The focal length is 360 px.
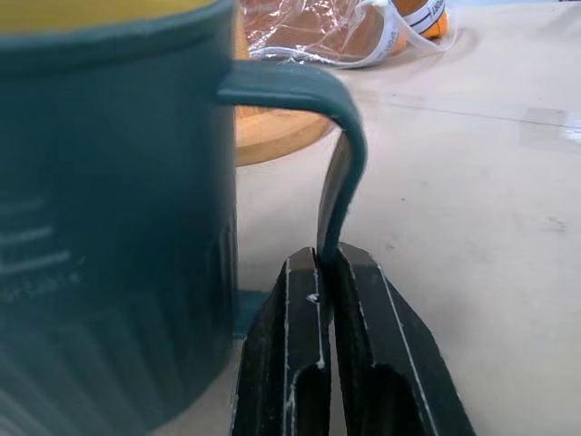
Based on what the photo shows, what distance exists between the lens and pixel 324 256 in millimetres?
81

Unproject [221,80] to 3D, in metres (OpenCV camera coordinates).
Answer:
(-0.011, -0.023, 0.061)

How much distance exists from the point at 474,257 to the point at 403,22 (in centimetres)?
24.6

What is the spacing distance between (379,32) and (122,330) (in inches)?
12.49

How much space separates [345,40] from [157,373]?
1.059 ft

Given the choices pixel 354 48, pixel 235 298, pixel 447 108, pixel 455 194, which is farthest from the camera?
pixel 354 48

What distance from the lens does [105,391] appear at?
0.249 feet

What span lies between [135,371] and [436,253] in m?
0.109

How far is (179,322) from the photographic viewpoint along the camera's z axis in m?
0.077

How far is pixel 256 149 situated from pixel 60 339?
15.5 cm

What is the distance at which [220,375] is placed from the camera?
0.097 meters

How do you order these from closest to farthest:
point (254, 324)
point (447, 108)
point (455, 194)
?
point (254, 324) → point (455, 194) → point (447, 108)

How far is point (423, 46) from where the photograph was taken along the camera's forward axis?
31.7 centimetres

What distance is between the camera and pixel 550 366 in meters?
0.097

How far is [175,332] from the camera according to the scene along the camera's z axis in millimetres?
77

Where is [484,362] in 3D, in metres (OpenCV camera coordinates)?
(0.057, 0.041, 0.101)

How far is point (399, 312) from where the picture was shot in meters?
0.066

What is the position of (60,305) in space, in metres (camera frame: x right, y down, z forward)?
(-0.039, 0.015, 0.061)

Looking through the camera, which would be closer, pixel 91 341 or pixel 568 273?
pixel 91 341

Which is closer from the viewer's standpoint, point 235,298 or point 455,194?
point 235,298

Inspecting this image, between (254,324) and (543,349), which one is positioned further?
(543,349)

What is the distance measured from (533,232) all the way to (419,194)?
0.152 ft

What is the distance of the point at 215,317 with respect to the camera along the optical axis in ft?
0.284
